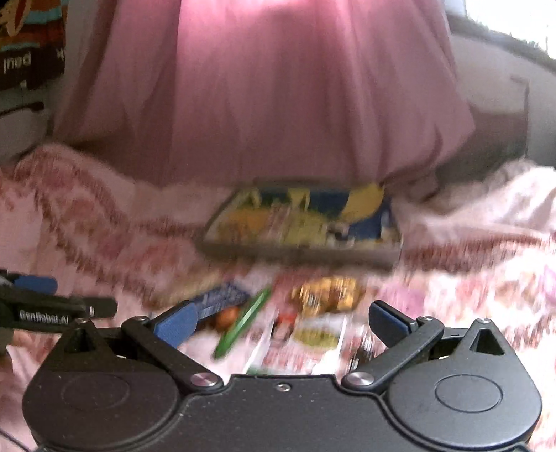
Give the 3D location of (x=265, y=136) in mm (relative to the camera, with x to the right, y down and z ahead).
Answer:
(-39, -266, 759)

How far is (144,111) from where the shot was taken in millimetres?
820

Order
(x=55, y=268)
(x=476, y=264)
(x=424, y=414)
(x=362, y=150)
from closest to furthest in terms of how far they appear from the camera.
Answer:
(x=424, y=414), (x=476, y=264), (x=55, y=268), (x=362, y=150)

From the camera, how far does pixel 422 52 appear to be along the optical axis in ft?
1.57

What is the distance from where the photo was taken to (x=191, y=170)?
847 millimetres

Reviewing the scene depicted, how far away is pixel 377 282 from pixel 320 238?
0.15 metres

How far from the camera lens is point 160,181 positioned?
723 mm

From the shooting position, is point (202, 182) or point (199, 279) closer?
point (199, 279)

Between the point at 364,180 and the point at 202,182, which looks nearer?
the point at 364,180

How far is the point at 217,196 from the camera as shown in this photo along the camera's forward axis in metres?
0.65

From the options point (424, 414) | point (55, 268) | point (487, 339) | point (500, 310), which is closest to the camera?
point (424, 414)

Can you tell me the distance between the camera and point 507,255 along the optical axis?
33.0 centimetres

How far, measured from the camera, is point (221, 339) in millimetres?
296

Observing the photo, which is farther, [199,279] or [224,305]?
[199,279]

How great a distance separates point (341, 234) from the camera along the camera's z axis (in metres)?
0.49

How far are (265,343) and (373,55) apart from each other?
2.114 feet

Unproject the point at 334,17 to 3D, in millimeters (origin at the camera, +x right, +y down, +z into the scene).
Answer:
(129, -495, 476)

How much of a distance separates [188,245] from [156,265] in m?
0.07

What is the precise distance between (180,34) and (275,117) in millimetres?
411

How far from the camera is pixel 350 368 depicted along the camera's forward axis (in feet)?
0.83

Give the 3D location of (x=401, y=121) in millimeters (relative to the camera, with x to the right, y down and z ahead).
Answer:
(291, -253, 552)

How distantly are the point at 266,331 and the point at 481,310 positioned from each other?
30.8 centimetres

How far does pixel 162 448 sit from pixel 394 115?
673 millimetres
